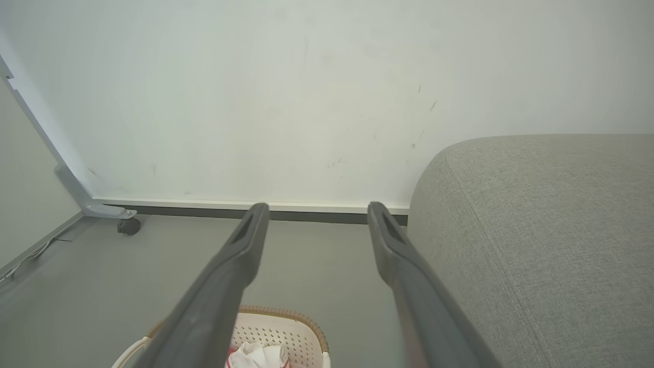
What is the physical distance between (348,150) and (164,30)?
488 mm

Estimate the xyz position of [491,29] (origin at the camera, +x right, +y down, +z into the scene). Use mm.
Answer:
(306, -321, 427)

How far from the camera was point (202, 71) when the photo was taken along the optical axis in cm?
54.2

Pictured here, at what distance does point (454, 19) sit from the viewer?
0.43 meters

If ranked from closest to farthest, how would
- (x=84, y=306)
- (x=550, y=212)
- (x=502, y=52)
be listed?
(x=550, y=212) < (x=502, y=52) < (x=84, y=306)

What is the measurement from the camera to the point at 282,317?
387mm

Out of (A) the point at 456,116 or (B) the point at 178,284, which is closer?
(A) the point at 456,116

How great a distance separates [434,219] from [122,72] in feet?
2.55

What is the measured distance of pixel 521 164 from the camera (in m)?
0.31

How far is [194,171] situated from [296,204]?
31.5cm

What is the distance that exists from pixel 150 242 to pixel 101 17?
59.7 centimetres

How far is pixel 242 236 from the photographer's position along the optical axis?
0.09 metres

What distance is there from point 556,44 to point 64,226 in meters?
1.36

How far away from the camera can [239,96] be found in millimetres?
567

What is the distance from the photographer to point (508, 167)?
1.029 ft

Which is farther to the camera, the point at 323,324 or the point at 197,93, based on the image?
the point at 197,93

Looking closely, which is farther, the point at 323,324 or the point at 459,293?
the point at 323,324

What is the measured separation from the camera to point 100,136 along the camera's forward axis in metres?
0.68

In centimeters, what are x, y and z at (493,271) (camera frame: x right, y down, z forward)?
(16.1, 6.8, 22.8)

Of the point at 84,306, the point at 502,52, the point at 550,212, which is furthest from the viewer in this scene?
the point at 84,306

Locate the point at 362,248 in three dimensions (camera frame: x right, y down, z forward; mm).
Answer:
(95, 127, 667)

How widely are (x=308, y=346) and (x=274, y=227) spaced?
0.42 meters

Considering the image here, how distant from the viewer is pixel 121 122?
0.65 m
